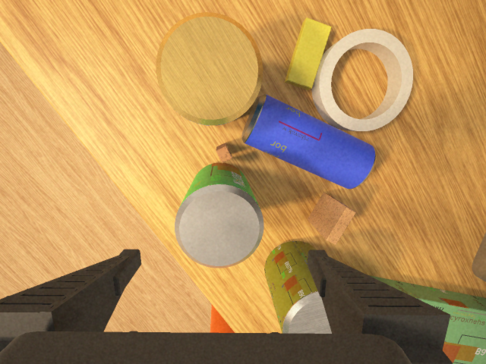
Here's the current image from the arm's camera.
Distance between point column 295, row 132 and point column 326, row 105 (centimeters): 6
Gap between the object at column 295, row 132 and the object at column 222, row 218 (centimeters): 3
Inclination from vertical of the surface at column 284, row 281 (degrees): 0
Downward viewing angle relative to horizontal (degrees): 77
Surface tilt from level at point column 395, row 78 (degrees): 90
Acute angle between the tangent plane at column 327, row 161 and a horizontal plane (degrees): 20
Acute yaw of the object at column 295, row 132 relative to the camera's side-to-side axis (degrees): 24
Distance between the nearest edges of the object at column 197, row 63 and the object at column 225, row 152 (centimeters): 2
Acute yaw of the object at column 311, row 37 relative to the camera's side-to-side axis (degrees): 74
